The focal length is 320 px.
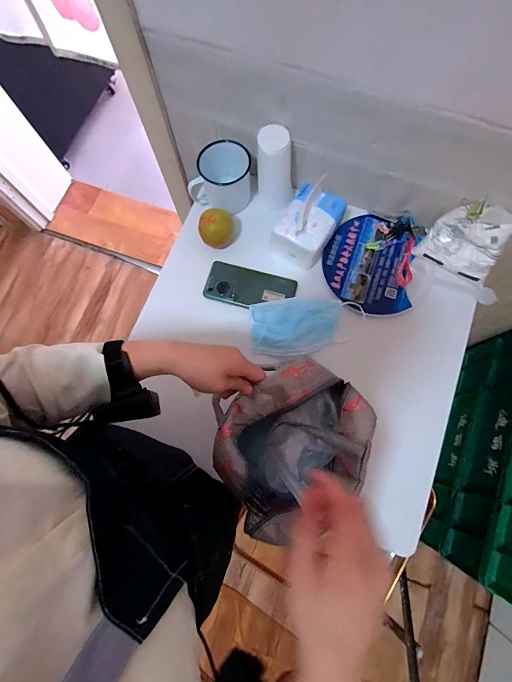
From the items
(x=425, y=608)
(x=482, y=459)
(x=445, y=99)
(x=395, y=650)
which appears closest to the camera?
(x=445, y=99)

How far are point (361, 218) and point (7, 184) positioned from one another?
1.347 metres

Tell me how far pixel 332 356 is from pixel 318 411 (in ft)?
0.649

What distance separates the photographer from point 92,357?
33.7 centimetres

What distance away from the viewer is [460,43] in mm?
388

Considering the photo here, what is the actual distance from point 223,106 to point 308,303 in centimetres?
36.9

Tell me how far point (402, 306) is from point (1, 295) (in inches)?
63.07

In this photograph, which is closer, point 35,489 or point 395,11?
point 35,489

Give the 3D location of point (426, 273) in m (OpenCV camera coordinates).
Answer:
(0.323, -0.125, 0.613)

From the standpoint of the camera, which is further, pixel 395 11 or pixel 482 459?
pixel 482 459

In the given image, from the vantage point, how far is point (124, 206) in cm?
147.9

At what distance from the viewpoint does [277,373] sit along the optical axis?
404 millimetres

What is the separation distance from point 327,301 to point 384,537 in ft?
1.344

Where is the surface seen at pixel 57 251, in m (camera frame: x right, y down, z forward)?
(-0.874, -0.389, 1.428)

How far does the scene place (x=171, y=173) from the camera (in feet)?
2.482

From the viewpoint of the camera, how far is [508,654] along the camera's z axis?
1.110m

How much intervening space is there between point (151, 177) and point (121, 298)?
711 millimetres

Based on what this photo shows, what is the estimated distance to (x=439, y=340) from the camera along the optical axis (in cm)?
58.2

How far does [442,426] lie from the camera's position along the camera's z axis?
543mm

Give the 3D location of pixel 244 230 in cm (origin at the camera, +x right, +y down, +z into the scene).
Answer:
(-2.3, -21.9, 65.5)

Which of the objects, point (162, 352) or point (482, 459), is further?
point (482, 459)

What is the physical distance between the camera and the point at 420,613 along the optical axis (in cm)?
106.0

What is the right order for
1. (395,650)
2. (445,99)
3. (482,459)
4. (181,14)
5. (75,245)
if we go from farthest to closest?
(75,245) > (482,459) > (395,650) > (181,14) > (445,99)
